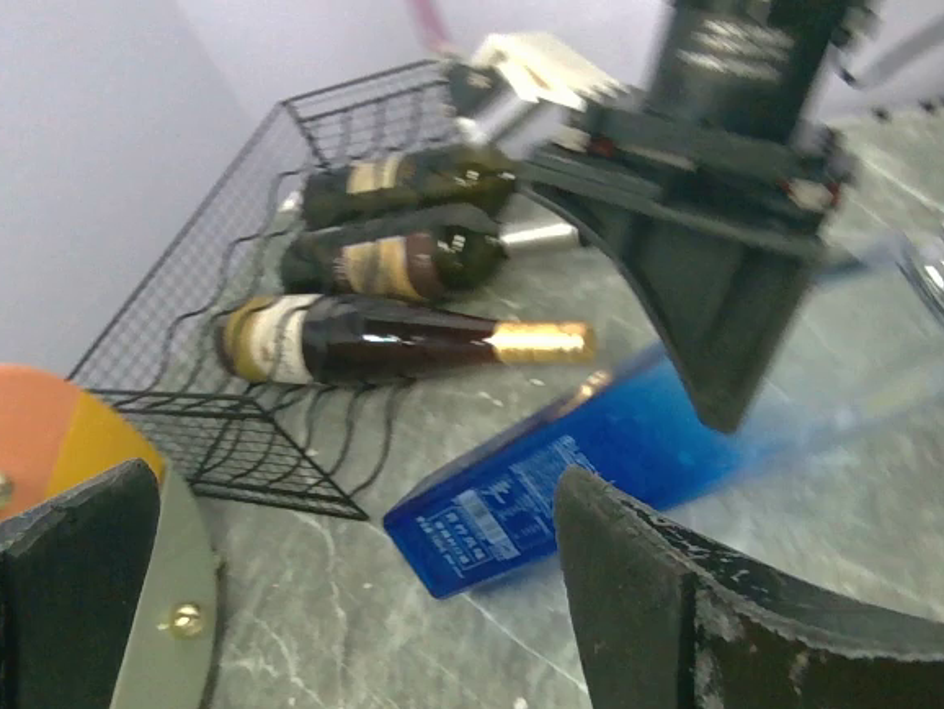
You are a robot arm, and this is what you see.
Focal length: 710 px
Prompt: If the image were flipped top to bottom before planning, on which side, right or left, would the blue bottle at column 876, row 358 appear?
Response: right

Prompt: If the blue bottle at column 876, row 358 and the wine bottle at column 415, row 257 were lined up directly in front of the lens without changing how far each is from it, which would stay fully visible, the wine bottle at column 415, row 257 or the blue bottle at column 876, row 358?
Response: the blue bottle

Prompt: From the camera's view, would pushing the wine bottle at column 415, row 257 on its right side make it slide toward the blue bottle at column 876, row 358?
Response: no

